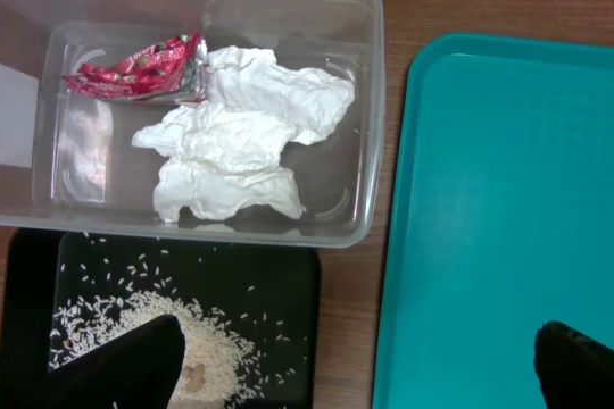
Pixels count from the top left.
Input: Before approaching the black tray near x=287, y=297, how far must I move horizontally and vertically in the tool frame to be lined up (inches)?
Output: 2.7 inches left, then 6.2 inches down
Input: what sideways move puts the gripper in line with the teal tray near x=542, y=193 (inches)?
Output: 6.8 inches right
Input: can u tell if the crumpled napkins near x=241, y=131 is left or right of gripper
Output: left
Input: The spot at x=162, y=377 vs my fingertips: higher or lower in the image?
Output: lower
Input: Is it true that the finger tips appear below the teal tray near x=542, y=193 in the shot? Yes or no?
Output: yes
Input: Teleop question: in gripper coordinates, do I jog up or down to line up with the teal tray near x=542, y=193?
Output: down
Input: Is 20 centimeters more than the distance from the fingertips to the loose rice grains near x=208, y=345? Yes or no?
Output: no
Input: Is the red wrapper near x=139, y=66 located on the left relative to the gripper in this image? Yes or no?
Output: yes
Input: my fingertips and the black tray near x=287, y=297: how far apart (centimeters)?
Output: 26.6 centimeters
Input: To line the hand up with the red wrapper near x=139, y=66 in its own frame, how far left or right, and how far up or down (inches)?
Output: 7.7 inches left, then 1.6 inches up
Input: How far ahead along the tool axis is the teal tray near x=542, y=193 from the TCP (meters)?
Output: 0.249 meters
